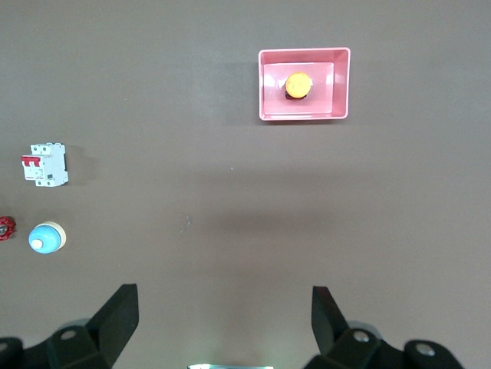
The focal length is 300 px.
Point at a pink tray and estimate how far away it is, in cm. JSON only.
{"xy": [326, 65], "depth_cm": 52.9}
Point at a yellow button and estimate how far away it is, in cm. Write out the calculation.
Location: (299, 82)
Endpoints: (285, 84), (311, 84)
Size in the image = 311 − 285 = 26 px
Actual size ≈ 3.9 cm
Depth = focal length × actual size ÷ size in the image = 300 × 3.9 ÷ 26 = 45.0 cm
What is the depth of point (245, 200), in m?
0.590
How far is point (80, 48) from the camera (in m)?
0.536
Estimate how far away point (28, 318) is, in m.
0.664
